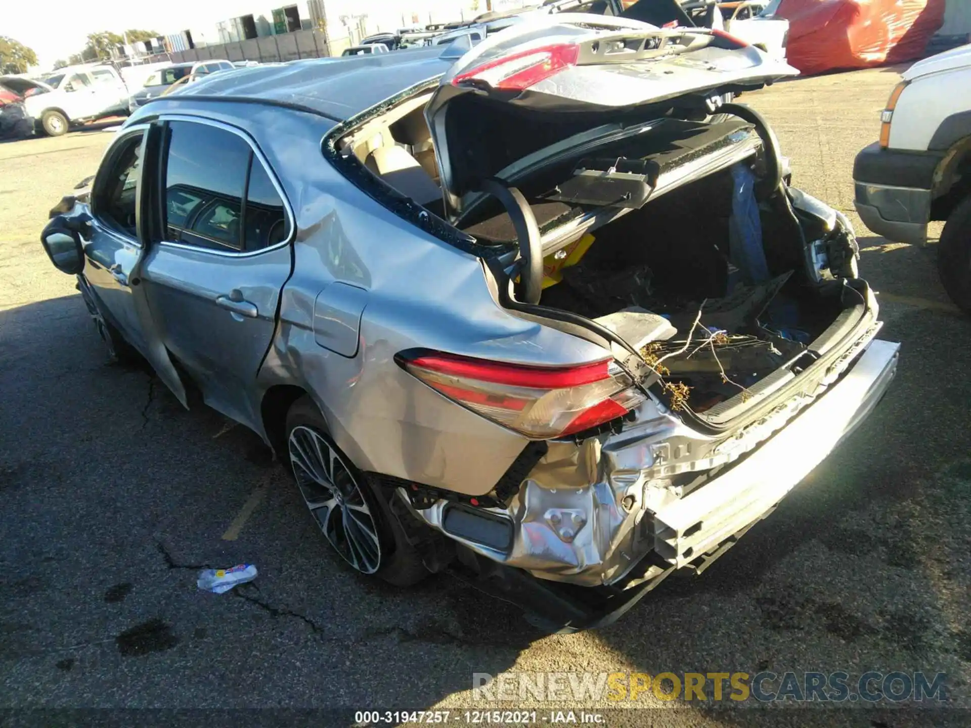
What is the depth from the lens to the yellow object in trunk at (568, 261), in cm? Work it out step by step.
Edge pixels: (592, 235), (543, 288)
Actual size across the view ≈ 31.5 cm
Apparent size = sqrt((592 - 543)^2 + (288 - 235)^2) = 72 px
Focal length ≈ 730 px
Depth = focal length * actual size / apparent size = 730 * 31.5 / 72 = 319.4 cm
